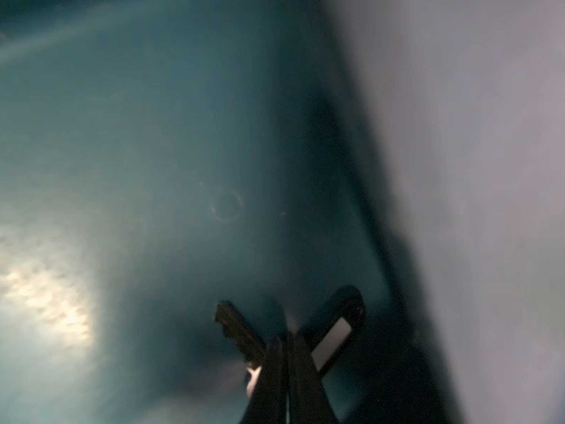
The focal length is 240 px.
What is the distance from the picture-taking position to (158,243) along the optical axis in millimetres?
83

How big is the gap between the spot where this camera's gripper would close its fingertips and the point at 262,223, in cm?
4.8

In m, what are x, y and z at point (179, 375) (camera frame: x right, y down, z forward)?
(-0.040, 0.059, 0.090)

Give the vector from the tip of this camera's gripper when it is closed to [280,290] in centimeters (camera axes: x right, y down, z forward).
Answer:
(-0.2, -2.1, 0.5)

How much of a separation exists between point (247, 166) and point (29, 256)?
0.074m

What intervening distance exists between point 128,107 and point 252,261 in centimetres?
6.5

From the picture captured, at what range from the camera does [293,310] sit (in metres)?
0.102

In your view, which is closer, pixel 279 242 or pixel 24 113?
pixel 24 113

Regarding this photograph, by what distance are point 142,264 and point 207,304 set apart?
28 mm

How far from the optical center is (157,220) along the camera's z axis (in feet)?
0.267

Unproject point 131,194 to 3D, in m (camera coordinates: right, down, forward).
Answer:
(-0.050, -0.005, 0.077)

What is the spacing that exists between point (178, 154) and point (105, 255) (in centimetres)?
4.0

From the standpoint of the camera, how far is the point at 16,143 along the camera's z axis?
0.208ft

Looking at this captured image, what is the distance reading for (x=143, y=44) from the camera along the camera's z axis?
70mm

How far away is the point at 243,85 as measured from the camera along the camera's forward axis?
0.085 m

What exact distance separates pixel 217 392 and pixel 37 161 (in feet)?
0.321

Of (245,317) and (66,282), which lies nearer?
(66,282)

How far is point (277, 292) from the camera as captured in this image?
0.326ft

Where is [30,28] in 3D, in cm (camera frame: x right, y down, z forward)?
(-6.5, -4.4, 5.8)

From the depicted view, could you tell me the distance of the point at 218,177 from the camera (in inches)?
3.41

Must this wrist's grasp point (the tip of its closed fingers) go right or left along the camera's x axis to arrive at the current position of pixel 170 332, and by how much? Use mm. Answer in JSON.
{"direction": "left", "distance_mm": 44}

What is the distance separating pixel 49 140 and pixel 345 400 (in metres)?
0.149

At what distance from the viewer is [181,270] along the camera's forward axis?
8.7 cm
